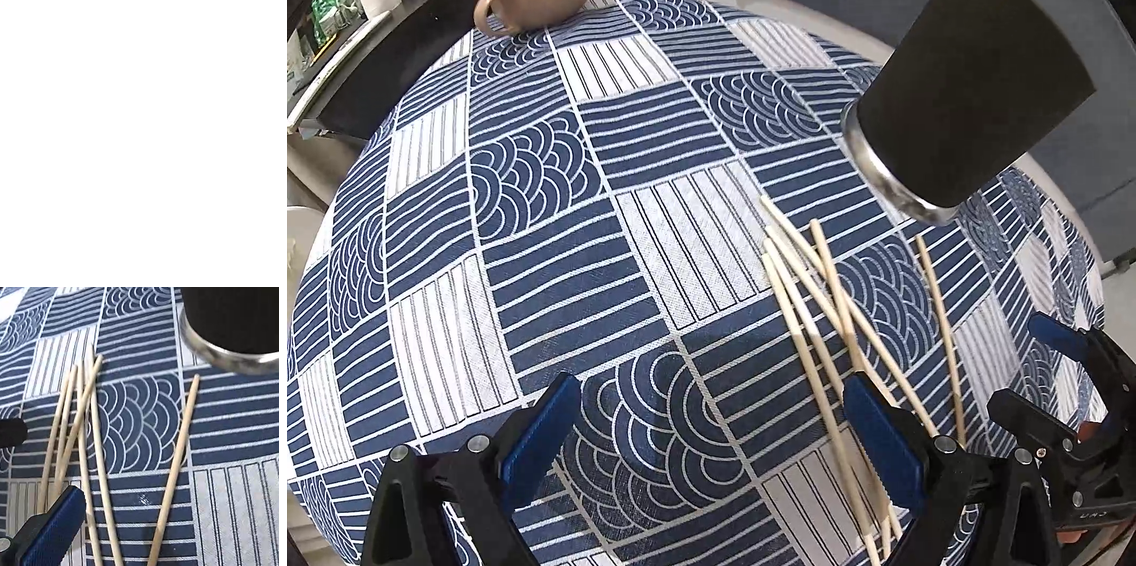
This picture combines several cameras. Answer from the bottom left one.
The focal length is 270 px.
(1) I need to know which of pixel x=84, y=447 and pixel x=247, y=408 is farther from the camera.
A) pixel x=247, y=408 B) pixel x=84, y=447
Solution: B) pixel x=84, y=447
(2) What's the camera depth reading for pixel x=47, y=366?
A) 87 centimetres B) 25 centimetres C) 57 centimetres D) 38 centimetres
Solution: B) 25 centimetres
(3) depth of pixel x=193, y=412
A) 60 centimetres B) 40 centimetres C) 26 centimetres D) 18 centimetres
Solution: D) 18 centimetres
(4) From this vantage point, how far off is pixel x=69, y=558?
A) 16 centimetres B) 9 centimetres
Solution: A) 16 centimetres
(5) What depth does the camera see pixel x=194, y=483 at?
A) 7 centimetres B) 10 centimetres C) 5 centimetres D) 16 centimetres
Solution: D) 16 centimetres
